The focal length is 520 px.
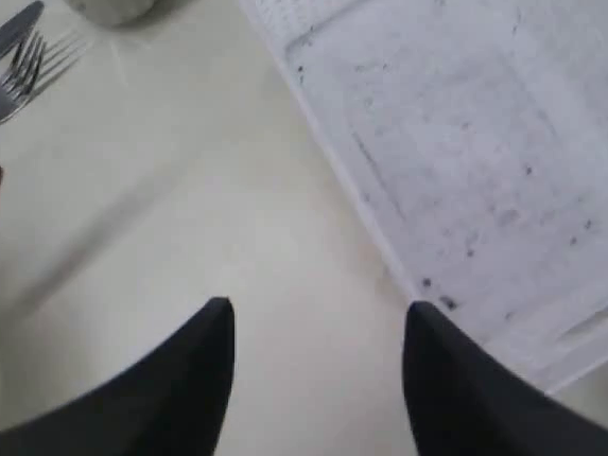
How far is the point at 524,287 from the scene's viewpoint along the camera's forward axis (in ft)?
0.88

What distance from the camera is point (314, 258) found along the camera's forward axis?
28.2 cm

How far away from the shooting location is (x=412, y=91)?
11.44 inches

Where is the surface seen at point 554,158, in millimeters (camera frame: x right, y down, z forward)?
(133, -37, 278)

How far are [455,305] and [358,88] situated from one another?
0.427ft

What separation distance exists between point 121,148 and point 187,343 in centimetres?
23.5

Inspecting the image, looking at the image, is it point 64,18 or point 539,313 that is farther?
point 64,18

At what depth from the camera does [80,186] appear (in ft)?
0.99

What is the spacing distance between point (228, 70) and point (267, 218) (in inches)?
3.63

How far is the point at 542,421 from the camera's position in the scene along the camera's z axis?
7.2 cm

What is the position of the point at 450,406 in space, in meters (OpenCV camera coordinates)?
(0.024, 0.030, 0.089)

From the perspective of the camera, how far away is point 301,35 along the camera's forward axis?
0.992ft

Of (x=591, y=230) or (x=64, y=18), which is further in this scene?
(x=64, y=18)

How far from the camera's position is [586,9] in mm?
287

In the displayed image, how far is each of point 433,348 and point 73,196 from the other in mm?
258

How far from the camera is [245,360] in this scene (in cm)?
27.7

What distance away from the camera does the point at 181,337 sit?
9.6 cm

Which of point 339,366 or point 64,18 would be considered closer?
point 339,366

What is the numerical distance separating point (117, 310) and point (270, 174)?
0.11 m

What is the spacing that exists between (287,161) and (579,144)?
6.16 inches

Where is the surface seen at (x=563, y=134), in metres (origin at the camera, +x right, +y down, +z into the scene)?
(0.139, -0.050, 0.279)
